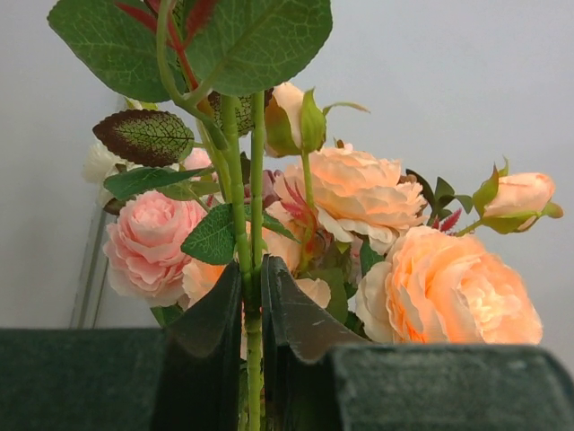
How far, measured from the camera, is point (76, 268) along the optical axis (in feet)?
1.751

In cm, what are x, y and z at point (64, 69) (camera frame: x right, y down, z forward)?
(-22.7, -14.9, 37.5)

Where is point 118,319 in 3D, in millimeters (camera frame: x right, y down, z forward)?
(-267, 164, 593)

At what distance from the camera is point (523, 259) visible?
0.567 m

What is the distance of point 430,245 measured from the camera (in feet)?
0.574

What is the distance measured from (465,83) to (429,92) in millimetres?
48

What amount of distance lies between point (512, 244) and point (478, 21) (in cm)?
30.8

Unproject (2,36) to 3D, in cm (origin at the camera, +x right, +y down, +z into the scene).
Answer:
(-22.6, -14.2, 28.7)

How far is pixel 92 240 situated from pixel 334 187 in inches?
19.14

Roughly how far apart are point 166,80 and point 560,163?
605 mm

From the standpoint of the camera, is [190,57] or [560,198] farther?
[560,198]

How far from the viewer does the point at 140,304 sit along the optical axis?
59.2cm

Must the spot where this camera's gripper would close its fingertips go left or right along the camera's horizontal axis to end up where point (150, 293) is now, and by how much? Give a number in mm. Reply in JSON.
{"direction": "left", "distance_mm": 70}

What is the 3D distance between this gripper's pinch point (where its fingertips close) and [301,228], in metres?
0.039

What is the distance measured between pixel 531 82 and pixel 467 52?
9.3cm

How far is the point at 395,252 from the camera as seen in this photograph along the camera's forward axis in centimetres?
17.3

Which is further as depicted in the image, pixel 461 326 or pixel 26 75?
pixel 26 75

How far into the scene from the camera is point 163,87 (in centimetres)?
10.1

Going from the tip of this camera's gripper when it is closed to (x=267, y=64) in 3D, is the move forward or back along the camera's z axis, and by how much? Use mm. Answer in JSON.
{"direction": "back", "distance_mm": 53}

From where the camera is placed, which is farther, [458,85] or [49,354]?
[458,85]

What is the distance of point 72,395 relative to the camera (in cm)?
2.9

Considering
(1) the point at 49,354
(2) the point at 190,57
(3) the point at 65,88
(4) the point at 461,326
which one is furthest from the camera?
(3) the point at 65,88

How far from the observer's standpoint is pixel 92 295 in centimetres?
56.5

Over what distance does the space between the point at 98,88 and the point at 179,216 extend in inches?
12.37

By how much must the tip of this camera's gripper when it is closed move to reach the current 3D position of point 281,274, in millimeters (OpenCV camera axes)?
(10, -1, -30)

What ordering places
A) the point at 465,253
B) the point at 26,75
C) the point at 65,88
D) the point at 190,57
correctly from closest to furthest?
the point at 190,57, the point at 465,253, the point at 26,75, the point at 65,88

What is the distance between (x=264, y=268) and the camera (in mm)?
122
